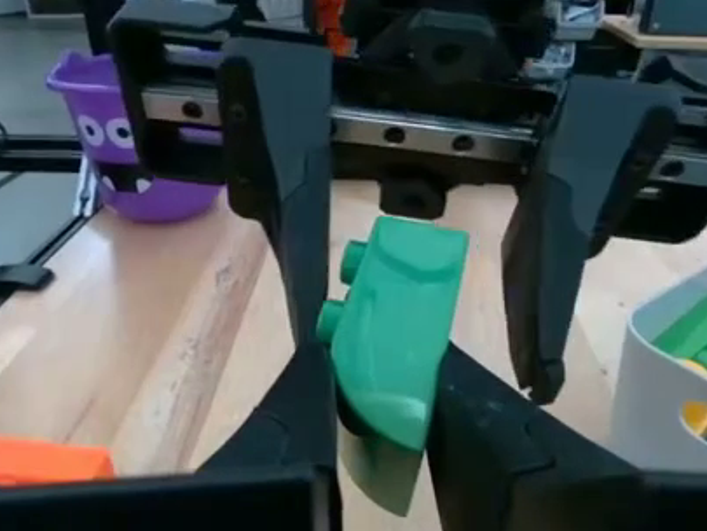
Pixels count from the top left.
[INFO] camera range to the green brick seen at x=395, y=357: 9.0 centimeters
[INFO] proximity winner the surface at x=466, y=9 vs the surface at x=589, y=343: the surface at x=466, y=9
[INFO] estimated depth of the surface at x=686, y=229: 17.8 centimeters
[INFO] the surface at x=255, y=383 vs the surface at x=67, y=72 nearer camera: the surface at x=255, y=383
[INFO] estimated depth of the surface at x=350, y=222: 51.8 centimeters
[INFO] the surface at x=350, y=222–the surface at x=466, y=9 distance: 36.4 centimeters
